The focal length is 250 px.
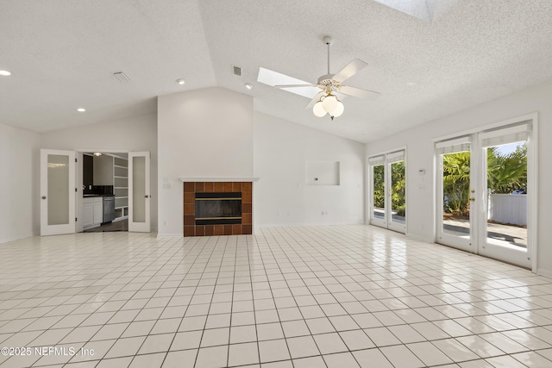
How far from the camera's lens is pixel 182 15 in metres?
3.42

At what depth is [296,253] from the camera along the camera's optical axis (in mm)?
4363

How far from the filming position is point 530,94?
3.36 metres

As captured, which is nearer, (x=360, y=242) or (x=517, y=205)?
(x=517, y=205)

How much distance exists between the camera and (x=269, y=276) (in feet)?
10.7

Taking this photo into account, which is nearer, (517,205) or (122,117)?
(517,205)

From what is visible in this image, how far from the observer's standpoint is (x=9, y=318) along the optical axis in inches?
87.5

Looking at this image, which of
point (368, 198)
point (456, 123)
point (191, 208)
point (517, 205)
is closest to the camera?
point (517, 205)

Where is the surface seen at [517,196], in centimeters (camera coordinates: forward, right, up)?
(370, 362, -18)

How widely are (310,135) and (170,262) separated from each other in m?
5.29

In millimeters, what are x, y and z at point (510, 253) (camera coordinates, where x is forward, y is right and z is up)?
(3725, 3542, -1057)

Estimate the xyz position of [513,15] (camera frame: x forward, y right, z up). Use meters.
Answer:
(2.34, 2.26, 1.61)

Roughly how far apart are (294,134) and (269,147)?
0.87 metres

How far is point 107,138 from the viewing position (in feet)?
21.2

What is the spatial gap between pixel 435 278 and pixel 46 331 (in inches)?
160

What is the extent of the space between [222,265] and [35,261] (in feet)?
9.84

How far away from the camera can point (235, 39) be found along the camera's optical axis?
385 centimetres

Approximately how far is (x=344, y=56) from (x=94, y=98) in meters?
4.92

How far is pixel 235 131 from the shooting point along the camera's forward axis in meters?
6.05

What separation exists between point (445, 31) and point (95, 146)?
7588mm

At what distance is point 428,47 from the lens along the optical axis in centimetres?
304

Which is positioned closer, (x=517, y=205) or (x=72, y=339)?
(x=72, y=339)

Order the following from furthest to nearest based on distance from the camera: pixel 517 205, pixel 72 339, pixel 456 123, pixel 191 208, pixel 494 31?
pixel 191 208
pixel 456 123
pixel 517 205
pixel 494 31
pixel 72 339
